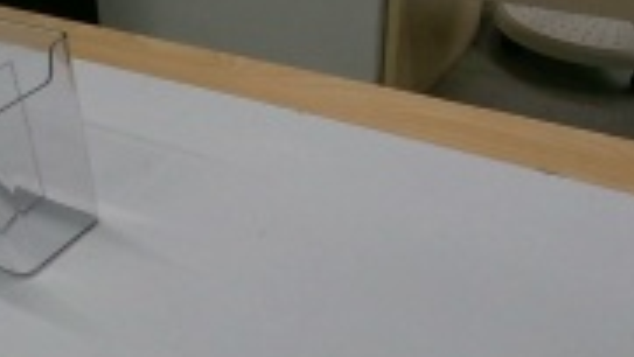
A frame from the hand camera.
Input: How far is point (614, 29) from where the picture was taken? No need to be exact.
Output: 190 centimeters
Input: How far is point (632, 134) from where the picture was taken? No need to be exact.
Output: 173 centimeters
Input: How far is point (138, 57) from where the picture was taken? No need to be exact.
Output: 61 centimeters
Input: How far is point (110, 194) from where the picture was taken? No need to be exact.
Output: 41 centimeters
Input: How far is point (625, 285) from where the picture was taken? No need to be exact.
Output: 35 centimeters
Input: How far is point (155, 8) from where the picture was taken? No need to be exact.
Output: 170 centimeters
